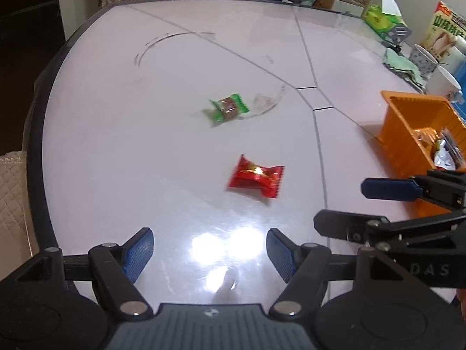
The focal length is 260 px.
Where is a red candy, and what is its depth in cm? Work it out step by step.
Pixel: (257, 177)
Edges: (234, 171), (280, 184)
Apparent span = √((280 − 234)² + (184 − 171)²) = 48 px
True span ≈ 4.5 cm
Distance = focal length × true span ÷ apparent span = 260 × 4.5 ÷ 48 = 24.4 cm
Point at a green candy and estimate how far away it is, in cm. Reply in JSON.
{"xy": [228, 108], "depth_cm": 29.1}
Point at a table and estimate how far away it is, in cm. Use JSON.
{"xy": [155, 143], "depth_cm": 26.8}
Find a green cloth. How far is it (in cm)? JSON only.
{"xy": [401, 64], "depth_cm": 49.2}
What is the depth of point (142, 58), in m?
0.35
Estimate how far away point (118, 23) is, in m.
0.40
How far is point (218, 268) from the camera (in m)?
0.21
